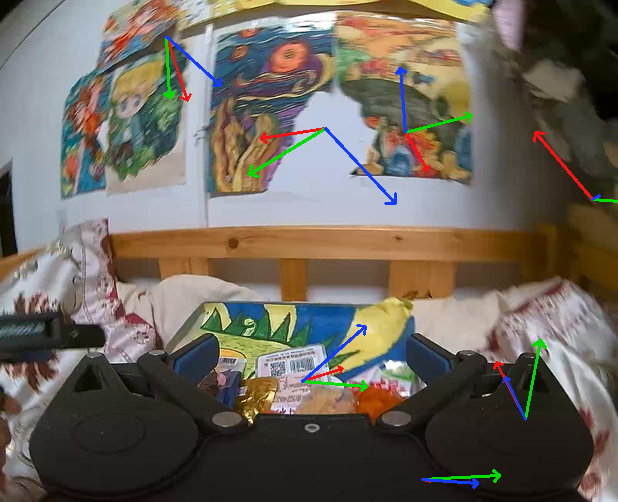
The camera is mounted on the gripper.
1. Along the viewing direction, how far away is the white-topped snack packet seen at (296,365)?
About 14.7 in
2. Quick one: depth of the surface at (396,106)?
About 18.4 in
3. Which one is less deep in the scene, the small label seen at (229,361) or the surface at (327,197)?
The small label seen at (229,361)
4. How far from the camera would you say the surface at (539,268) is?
About 17.1 in
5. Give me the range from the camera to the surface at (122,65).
About 19.7 in
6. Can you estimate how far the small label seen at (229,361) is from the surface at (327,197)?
About 13.3 in
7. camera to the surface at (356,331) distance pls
About 17.0 in
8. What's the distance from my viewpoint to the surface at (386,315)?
About 16.7 in
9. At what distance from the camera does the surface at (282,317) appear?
About 18.5 in
